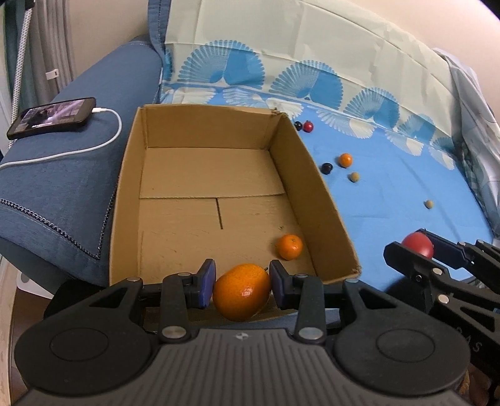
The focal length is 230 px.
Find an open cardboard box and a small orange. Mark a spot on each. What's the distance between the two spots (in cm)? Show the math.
Open cardboard box: at (316, 187), depth ≈ 34.8 cm
Small orange: at (291, 247), depth ≈ 33.7 cm
Gap in the image plane ≈ 9.9 cm
Depth gap = 34.8 - 33.7 = 1.1 cm
Total distance = sqrt(gap in the image plane^2 + depth gap^2) = sqrt(9.9^2 + 1.1^2) = 10.0 cm
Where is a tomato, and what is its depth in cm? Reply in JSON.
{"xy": [418, 245], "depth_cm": 13.4}
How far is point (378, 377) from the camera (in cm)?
3.7
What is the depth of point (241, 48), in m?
0.591
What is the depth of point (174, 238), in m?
0.342
